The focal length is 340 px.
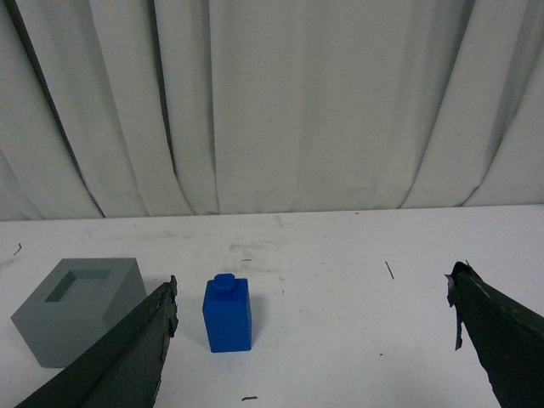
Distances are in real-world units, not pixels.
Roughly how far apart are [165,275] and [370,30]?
441 millimetres

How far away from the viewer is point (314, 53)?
45.6cm

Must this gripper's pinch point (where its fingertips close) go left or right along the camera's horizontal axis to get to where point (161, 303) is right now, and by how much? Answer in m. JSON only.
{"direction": "left", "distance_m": 0.037}

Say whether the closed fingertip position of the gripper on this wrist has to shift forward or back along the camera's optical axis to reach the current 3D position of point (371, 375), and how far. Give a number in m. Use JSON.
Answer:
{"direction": "forward", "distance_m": 0.249}

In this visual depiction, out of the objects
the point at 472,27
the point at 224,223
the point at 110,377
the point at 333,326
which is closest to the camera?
the point at 110,377

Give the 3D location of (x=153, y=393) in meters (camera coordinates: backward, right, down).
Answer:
(-0.086, -0.031, 0.047)

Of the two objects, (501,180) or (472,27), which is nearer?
(472,27)

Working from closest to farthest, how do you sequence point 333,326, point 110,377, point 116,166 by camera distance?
point 110,377, point 333,326, point 116,166

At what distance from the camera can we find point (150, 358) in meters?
0.083

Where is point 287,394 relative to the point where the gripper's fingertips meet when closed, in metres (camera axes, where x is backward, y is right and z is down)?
(-0.233, 0.007, 0.163)

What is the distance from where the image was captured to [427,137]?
1.764ft

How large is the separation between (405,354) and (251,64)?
0.407 meters

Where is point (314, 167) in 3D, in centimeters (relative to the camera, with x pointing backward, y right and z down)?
(-56.7, 7.1, -6.7)

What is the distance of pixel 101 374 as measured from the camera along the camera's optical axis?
0.065 metres

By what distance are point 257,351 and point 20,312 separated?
0.242 m

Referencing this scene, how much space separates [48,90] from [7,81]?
0.047 metres

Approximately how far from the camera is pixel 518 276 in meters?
0.472

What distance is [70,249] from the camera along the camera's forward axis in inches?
21.77

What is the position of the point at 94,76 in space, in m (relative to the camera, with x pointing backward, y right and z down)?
(-0.470, -0.249, -0.184)

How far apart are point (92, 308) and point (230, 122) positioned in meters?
0.307

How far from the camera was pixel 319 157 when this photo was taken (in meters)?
0.553

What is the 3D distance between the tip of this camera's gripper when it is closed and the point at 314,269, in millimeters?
402

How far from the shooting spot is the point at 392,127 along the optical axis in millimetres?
525

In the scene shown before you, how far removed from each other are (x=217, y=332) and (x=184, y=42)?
358 millimetres

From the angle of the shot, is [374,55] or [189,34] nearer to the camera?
[189,34]

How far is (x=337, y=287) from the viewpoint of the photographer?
18.15 inches

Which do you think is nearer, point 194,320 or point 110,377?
point 110,377
